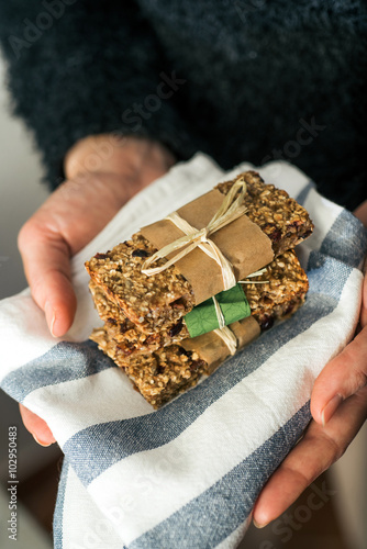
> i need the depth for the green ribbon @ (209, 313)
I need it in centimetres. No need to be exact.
Approximately 38 centimetres.
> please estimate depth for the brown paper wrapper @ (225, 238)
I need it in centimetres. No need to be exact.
It's 39 centimetres away.
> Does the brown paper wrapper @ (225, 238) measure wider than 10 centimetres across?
No
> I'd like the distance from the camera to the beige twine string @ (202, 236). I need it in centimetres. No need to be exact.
It's about 38 centimetres away.
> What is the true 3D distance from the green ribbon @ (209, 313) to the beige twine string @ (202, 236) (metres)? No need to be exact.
It comes to 0.04 metres.
